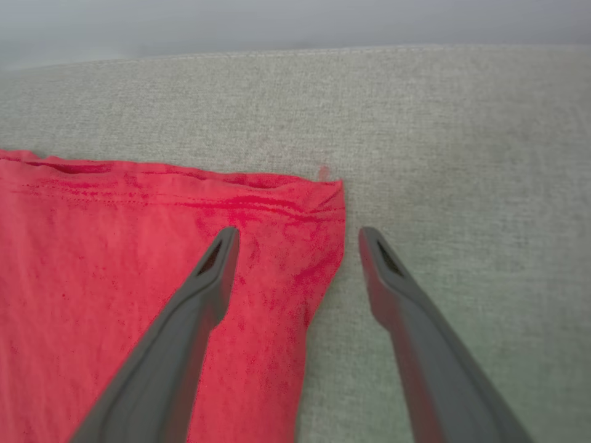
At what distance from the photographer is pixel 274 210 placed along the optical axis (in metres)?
0.14

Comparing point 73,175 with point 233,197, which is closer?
point 233,197

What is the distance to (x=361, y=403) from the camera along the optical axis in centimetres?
11.9

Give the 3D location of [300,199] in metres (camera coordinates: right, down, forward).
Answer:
(0.002, -0.010, 0.137)

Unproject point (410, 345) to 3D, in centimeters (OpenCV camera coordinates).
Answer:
(2.7, 2.9, 7.0)

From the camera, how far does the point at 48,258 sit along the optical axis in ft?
0.50

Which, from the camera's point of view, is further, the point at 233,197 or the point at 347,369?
the point at 233,197

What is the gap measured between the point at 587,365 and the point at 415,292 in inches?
3.71

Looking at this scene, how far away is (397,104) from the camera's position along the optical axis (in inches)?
6.03

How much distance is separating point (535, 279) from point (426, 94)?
0.10m

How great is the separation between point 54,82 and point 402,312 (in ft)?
0.89

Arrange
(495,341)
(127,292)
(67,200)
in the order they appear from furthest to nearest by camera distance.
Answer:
(67,200)
(127,292)
(495,341)

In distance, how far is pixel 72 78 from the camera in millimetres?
207

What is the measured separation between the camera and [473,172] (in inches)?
5.29

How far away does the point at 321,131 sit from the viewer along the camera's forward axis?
15.5cm

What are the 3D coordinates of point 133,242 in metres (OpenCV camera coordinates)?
(-0.081, 0.010, 0.148)

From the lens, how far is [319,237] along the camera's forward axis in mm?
138

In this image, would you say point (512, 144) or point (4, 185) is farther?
point (4, 185)

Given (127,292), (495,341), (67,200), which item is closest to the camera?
(495,341)

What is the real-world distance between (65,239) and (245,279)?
0.328ft

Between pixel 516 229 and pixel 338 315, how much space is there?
0.274ft

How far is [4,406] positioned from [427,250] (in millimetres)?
213

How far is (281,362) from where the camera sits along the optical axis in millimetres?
129
